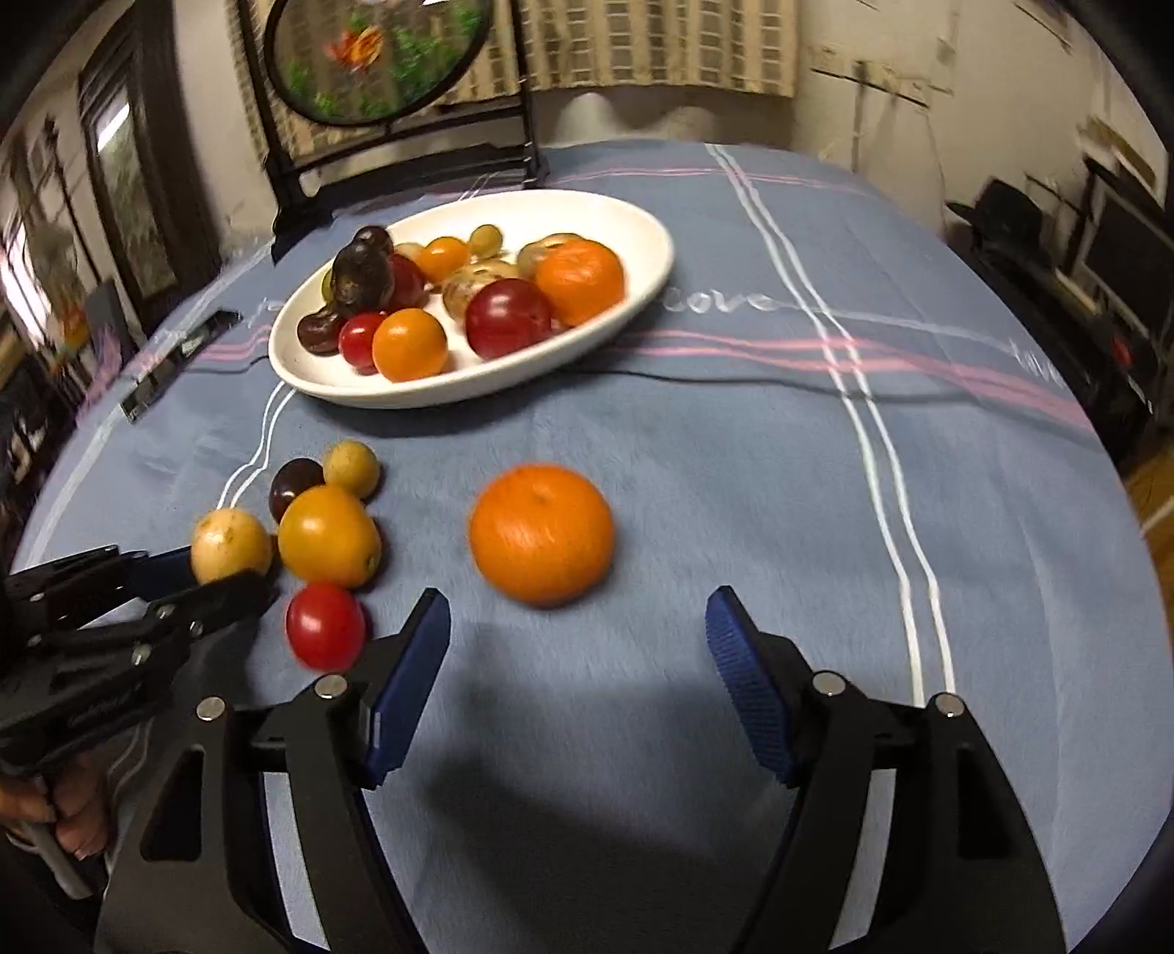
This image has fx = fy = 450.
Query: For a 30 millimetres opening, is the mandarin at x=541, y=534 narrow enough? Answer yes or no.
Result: No.
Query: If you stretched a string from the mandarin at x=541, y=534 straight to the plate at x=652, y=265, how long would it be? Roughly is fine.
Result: I'd say 172 millimetres.
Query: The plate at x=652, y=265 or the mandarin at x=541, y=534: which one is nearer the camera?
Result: The mandarin is closer.
